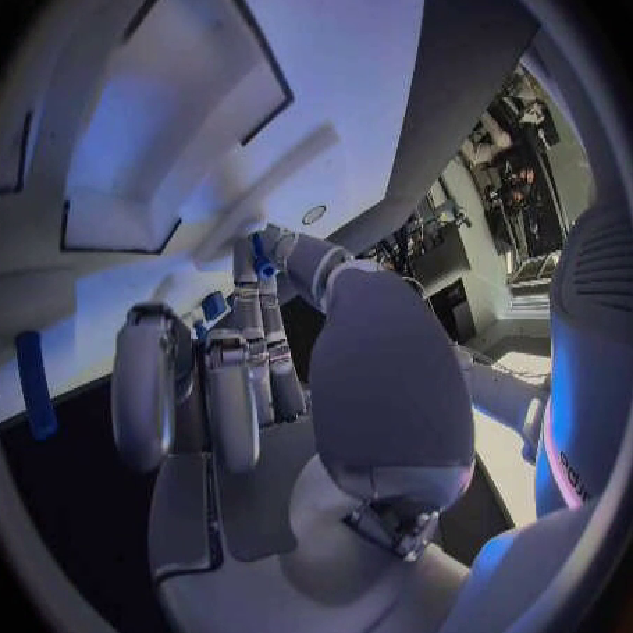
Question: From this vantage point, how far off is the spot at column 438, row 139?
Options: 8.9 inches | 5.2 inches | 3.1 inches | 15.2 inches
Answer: 5.2 inches

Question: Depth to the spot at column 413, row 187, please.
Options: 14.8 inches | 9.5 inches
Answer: 9.5 inches

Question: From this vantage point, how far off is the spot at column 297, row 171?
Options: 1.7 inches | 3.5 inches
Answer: 3.5 inches

